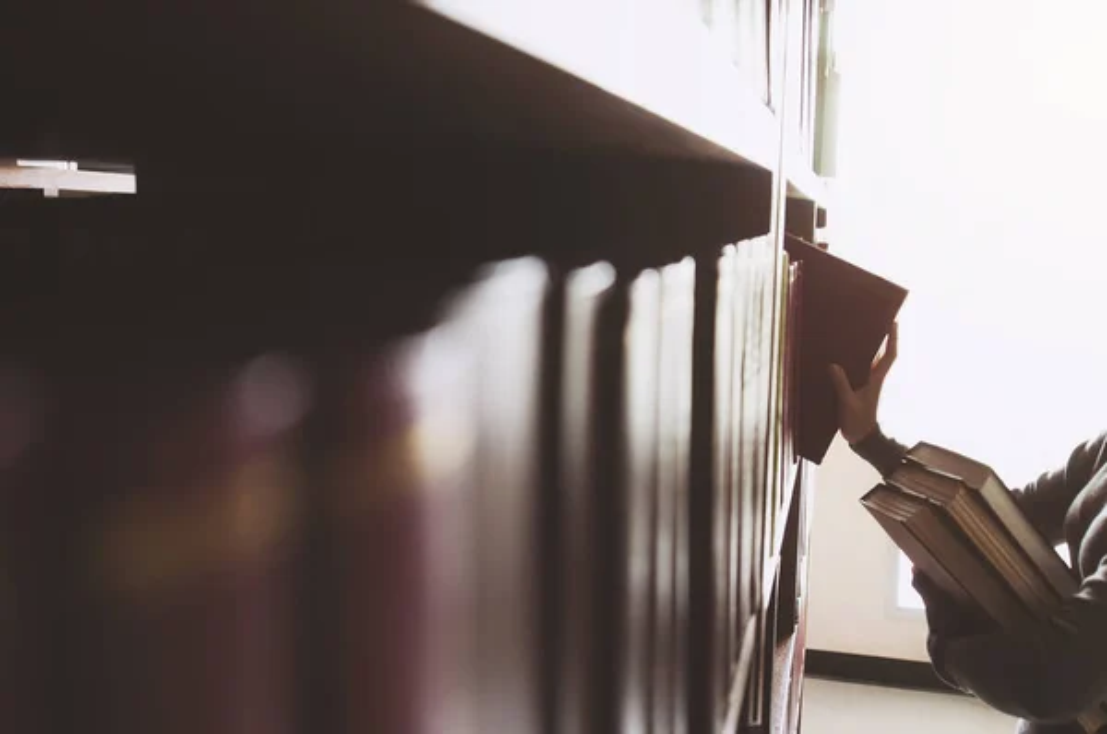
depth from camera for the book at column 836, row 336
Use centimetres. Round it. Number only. 195
